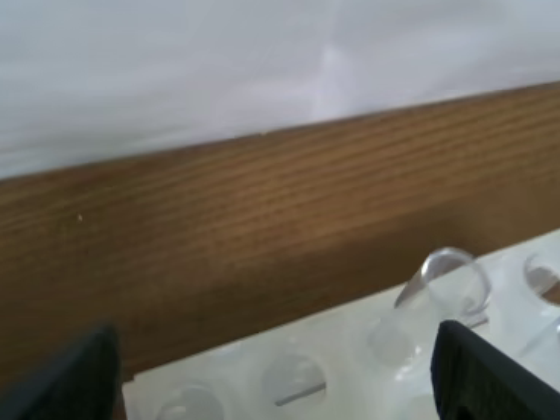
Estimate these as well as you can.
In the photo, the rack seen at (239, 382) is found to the left of the gripper.
